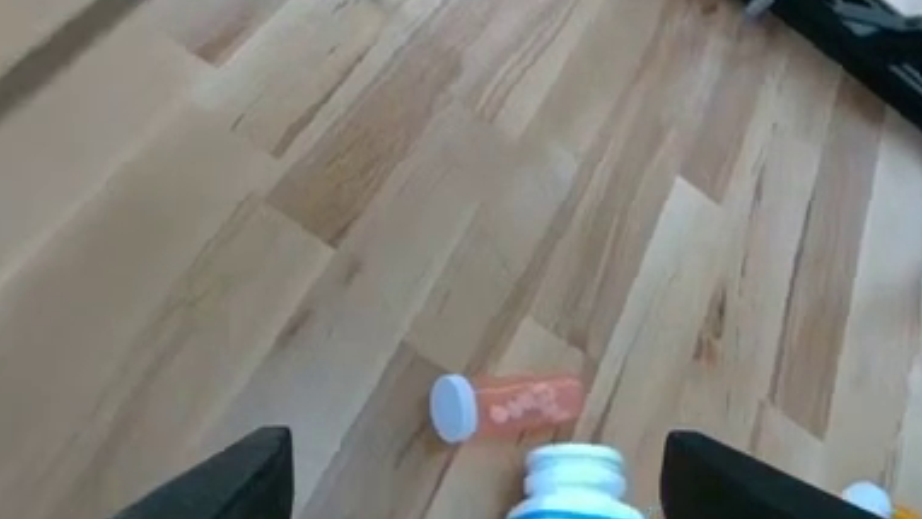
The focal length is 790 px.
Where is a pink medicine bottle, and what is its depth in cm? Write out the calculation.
Location: (479, 406)
Endpoints: (430, 409), (582, 409)
Apparent span = 582 − 430 = 152 px
Real span ≈ 6.7 cm
Depth = focal length × real span / apparent span = 790 × 6.7 / 152 = 34.8 cm
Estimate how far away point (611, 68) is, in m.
0.46
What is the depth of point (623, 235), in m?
0.41
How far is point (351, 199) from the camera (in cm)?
35.2
